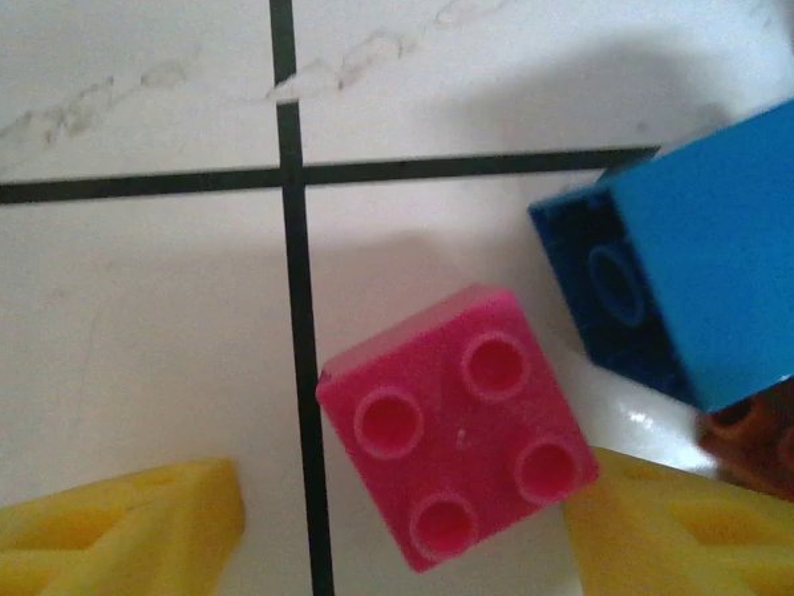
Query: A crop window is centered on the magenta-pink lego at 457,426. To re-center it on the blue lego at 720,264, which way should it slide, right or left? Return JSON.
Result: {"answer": "right"}
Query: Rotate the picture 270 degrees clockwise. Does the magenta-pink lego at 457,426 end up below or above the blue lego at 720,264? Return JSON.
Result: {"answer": "below"}
